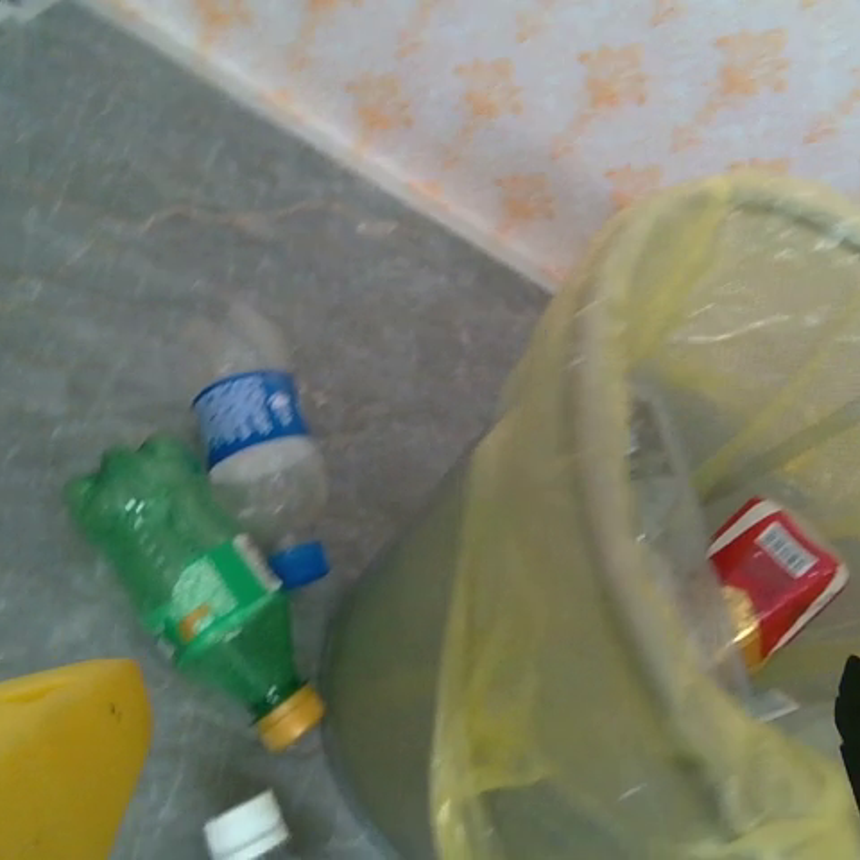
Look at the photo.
- Quick one, camera's view: which side of the orange cap @ x=282, y=726 is farther from the gripper, left or right?
- Left.
- In a Cartesian frame with y pointing up over the image, would subtracting the y of the green bottle @ x=206, y=595 from the y of the orange cap @ x=282, y=726 give a negative or positive number?
- Negative.
